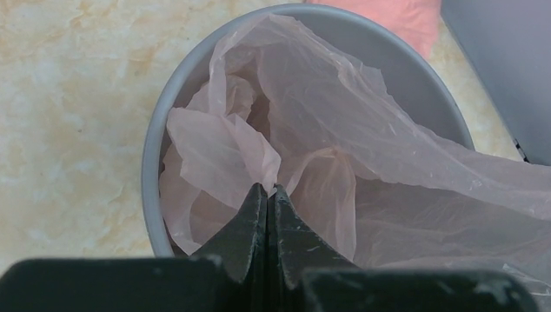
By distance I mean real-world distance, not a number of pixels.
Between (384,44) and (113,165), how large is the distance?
1.105ft

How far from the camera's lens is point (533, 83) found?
701 mm

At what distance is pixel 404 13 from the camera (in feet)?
2.126

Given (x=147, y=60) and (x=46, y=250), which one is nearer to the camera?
(x=46, y=250)

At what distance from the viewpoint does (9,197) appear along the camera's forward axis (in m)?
0.403

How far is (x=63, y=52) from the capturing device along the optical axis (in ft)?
1.475

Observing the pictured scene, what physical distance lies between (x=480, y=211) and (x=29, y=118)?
0.458 meters

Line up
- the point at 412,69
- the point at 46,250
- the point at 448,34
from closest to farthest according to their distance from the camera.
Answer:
1. the point at 412,69
2. the point at 46,250
3. the point at 448,34

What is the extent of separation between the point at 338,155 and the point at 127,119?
13.48 inches

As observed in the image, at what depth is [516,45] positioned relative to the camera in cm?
69.1

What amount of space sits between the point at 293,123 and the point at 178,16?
0.373 m

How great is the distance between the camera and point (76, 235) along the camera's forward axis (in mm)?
421

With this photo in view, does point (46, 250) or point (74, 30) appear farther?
point (74, 30)

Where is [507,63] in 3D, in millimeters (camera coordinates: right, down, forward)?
(447, -179, 719)

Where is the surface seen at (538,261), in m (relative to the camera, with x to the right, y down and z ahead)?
(0.132, 0.053, 0.191)

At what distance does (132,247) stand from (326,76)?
339 mm

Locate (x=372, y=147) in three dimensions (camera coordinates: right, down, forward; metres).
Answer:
(0.051, -0.005, 0.198)

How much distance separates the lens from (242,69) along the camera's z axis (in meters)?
0.228

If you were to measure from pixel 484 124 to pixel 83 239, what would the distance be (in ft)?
2.201

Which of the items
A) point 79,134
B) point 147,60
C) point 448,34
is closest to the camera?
point 79,134

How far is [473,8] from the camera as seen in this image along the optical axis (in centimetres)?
72.2

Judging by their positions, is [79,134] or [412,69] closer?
[412,69]

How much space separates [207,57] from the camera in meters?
0.230
